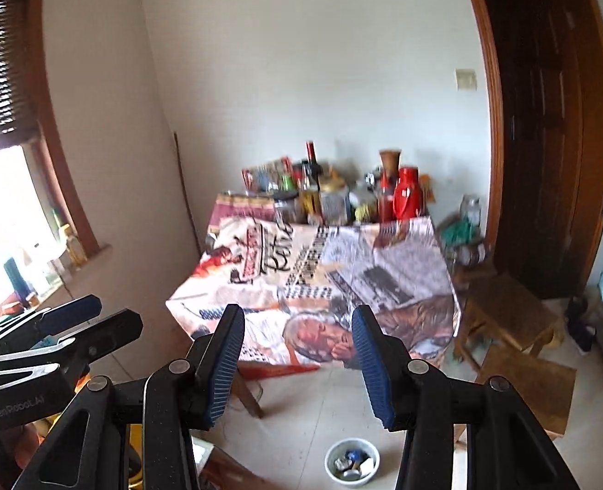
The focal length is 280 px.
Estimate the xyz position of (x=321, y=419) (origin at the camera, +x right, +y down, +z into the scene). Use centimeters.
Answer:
(8.8, 75.3, 105.6)

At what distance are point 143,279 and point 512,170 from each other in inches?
98.84

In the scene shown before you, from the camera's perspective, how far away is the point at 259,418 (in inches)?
43.35

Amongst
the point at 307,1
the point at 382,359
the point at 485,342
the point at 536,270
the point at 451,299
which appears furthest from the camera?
the point at 536,270

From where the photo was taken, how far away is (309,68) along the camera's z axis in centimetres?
102.0

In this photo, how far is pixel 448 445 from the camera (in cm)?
4.8

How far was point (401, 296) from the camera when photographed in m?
0.617

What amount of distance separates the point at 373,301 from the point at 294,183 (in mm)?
678

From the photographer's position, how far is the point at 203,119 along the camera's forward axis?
1.236m

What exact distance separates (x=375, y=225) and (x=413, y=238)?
6.06 inches

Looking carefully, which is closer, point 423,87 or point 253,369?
point 423,87

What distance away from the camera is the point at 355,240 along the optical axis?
89.2cm

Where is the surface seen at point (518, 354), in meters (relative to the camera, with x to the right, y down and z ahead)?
(0.678, 0.340, 0.641)

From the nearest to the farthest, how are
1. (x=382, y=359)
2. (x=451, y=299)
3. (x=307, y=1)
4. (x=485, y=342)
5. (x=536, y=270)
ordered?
1. (x=382, y=359)
2. (x=451, y=299)
3. (x=307, y=1)
4. (x=485, y=342)
5. (x=536, y=270)

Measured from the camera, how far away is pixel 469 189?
110.3cm

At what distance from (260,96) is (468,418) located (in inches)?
51.23

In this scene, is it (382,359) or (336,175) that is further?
(336,175)

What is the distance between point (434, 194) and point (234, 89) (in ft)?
3.353

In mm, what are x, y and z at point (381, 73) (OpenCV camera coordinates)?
(326, -692, 962)

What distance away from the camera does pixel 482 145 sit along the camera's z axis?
985 millimetres

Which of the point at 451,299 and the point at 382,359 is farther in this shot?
the point at 451,299

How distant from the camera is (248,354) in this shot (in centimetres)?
76.4

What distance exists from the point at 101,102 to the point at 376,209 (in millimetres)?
1212
